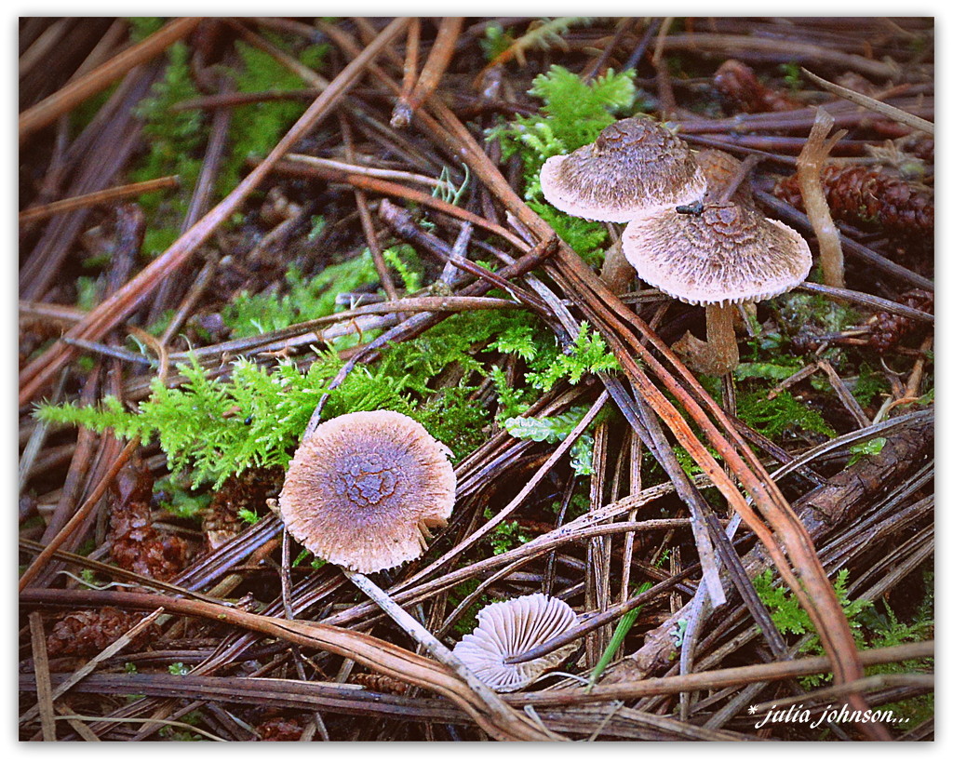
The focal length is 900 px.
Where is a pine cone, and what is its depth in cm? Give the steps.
Location: (869, 200)
Opposite edges: (780, 181), (932, 213)
Size in pixels = sqrt((932 - 780)^2 + (213 - 181)^2) = 155 px
Physical size ≈ 2.1 cm
Distance = focal length * physical size / size in pixels = 900 * 2.1 / 155 = 12.2 cm
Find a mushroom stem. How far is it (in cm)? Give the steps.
Location: (819, 198)
Opposite edges: (819, 109), (830, 284)
Size in pixels = sqrt((830 - 819)^2 + (284 - 109)^2) = 175 px
Physical size ≈ 2.4 cm
Distance = focal length * physical size / size in pixels = 900 * 2.4 / 175 = 12.3 cm
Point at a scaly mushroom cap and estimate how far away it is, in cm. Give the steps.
Location: (718, 254)
Opposite edges: (623, 247), (809, 262)
Size in pixels = sqrt((809 - 623)^2 + (262 - 247)^2) = 187 px
Physical size ≈ 2.2 cm
Distance = focal length * physical size / size in pixels = 900 * 2.2 / 187 = 10.6 cm
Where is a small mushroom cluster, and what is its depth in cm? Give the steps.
Location: (680, 224)
Opposite edges: (583, 146), (766, 298)
Size in pixels = sqrt((766 - 583)^2 + (298 - 146)^2) = 238 px
Physical size ≈ 3.0 cm
Distance = focal length * physical size / size in pixels = 900 * 3.0 / 238 = 11.3 cm
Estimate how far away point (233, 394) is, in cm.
11.6
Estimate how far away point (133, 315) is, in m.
0.134
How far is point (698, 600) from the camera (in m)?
0.099
